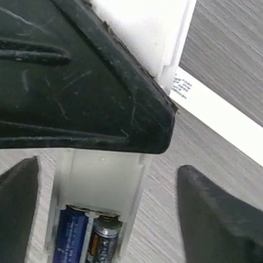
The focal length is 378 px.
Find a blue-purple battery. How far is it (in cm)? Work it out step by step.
Position in the image: (68, 254)
Endpoints: (52, 252), (80, 258)
Span in the image = √((80 − 52)² + (258 − 252)²) = 29 px
Physical span ≈ 1.0 cm
Distance from the camera = focal length × physical span / span in the image = 378 × 1.0 / 29 = 13.0 cm
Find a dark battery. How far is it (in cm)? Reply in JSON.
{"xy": [99, 262], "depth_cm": 13.2}
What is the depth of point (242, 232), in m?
0.08
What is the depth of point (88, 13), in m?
0.09
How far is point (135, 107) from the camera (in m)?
0.10
